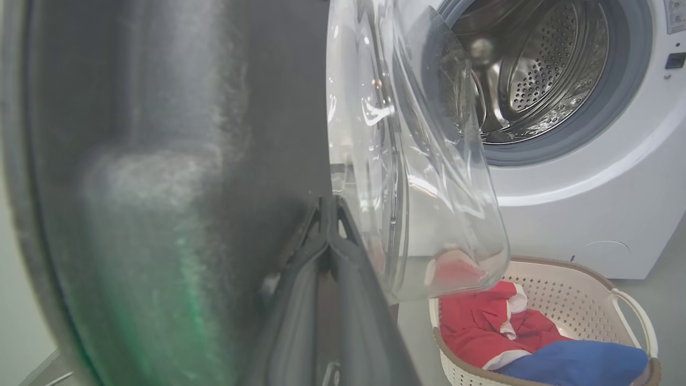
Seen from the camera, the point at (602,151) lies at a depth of 44 cm.
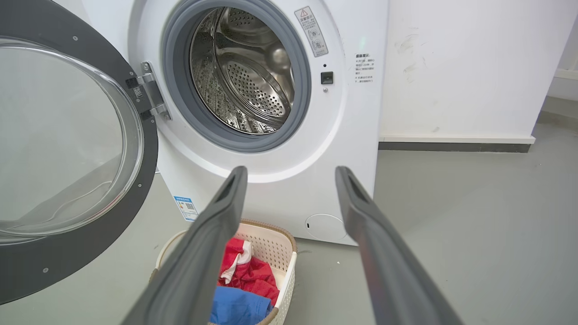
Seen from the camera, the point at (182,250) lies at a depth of 7 cm.
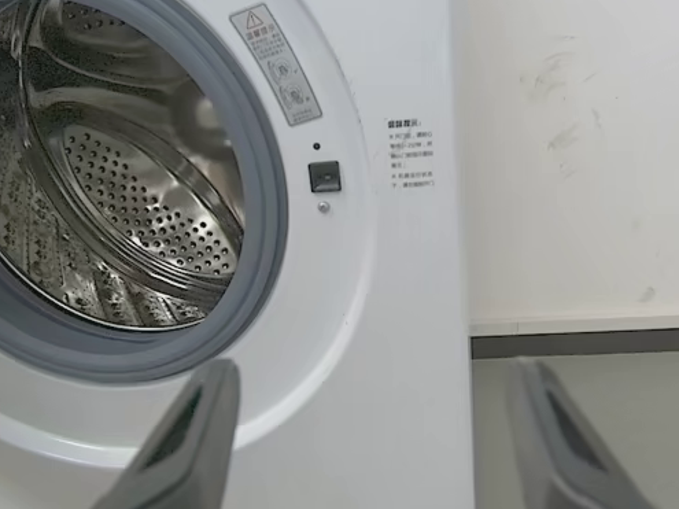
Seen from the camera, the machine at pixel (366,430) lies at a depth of 55 cm.
